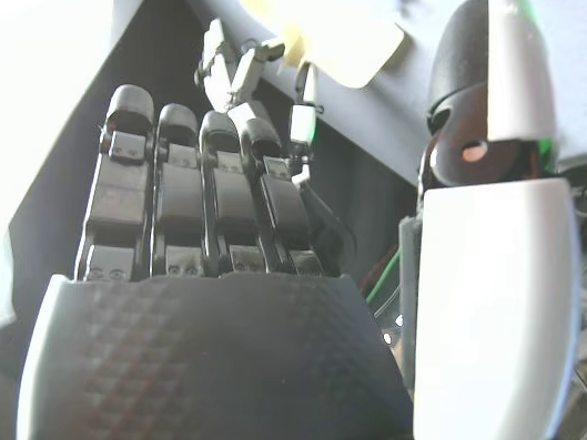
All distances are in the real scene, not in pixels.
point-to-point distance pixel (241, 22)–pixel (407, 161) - 37.0 centimeters
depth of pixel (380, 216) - 79.5 centimeters
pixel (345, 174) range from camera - 77.7 centimeters
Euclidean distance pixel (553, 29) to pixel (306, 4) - 24.8 centimeters
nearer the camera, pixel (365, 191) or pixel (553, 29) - pixel (553, 29)
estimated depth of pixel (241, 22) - 59.3 centimeters
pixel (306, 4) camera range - 39.4 centimeters
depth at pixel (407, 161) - 66.5 centimeters
